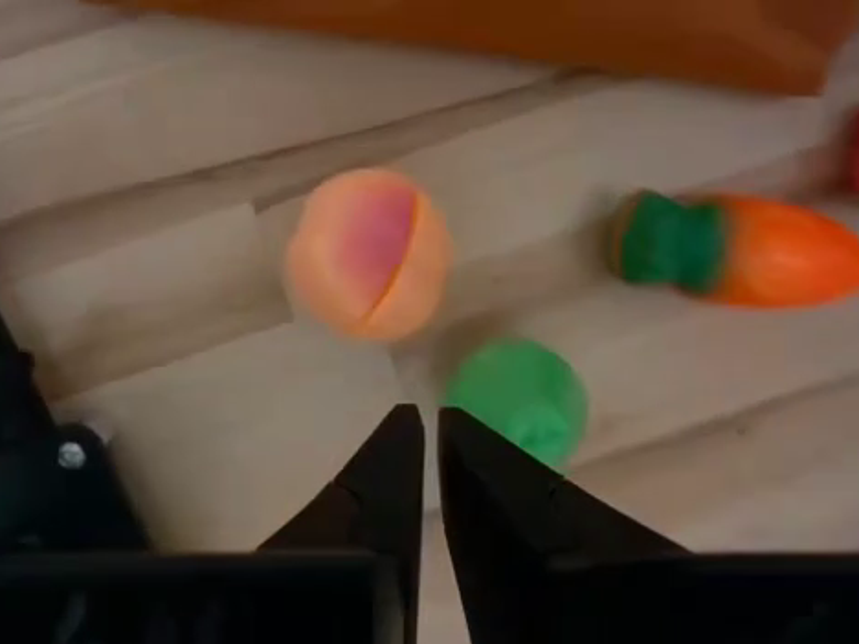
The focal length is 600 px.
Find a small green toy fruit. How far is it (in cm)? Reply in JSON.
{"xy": [518, 399], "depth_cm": 19.1}
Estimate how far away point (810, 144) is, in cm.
21.9
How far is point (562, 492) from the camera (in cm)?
7.1
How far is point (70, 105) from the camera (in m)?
0.204
